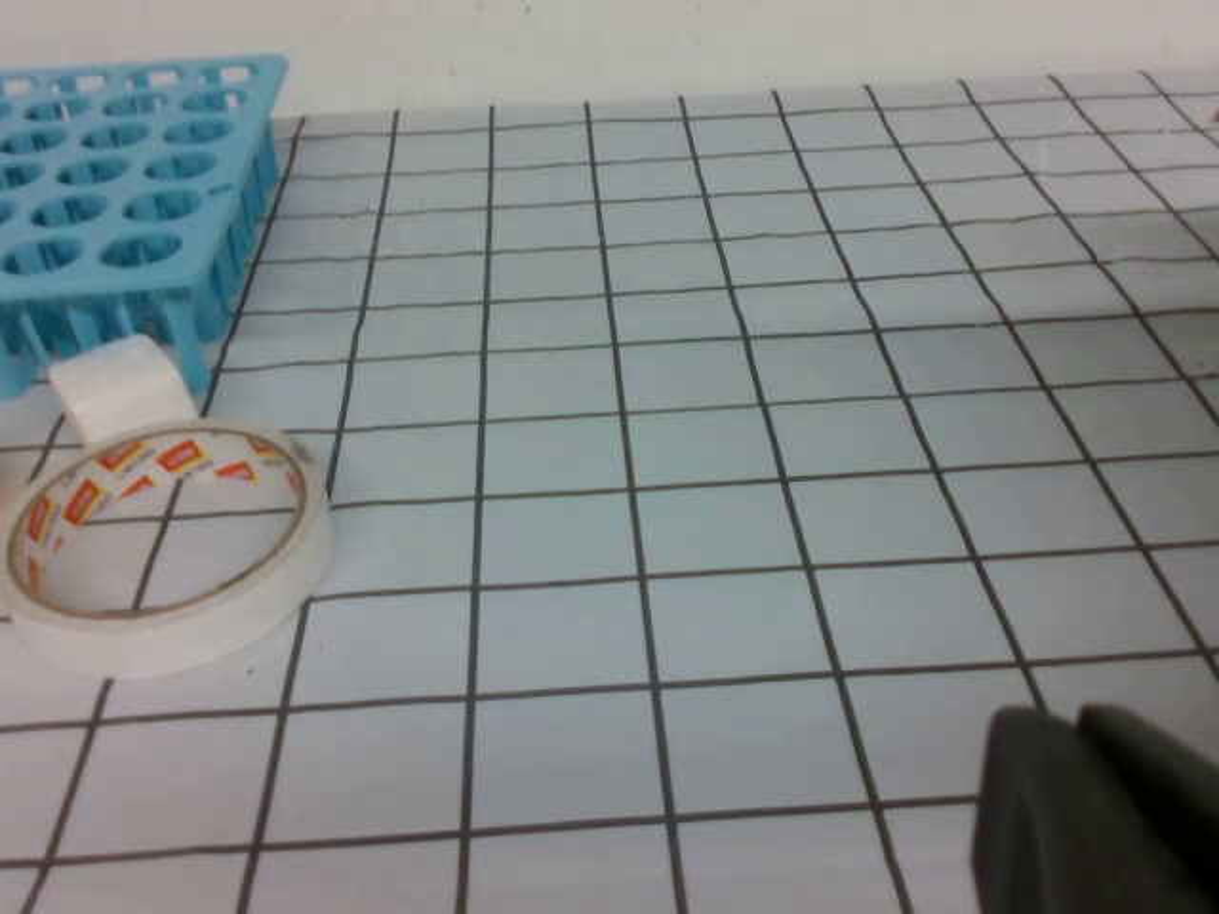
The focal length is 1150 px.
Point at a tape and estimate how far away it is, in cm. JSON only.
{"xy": [172, 642], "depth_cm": 29.5}
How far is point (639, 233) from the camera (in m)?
0.48
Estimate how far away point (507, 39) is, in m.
0.57
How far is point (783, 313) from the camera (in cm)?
43.2
